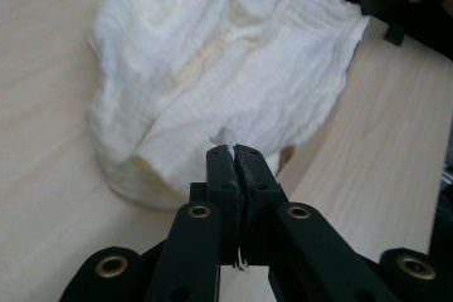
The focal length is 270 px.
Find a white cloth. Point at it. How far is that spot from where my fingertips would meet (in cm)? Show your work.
Where the fingertips would meet: pixel (230, 169), depth ~ 11.4 cm
White cloth: pixel (215, 66), depth ~ 21.1 cm
Ahead = object depth - fingertip depth = 21.1 - 11.4 = 9.7 cm
Right of the fingertips ~ -0.3 cm
Down from the fingertips ~ -7.3 cm
Distance = sqrt(ahead**2 + right**2 + down**2) = sqrt(9.7**2 + (-0.3)**2 + (-7.3)**2) = 12.1 cm
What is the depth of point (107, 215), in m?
0.152
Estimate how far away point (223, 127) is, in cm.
18.3
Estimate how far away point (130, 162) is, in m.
0.158
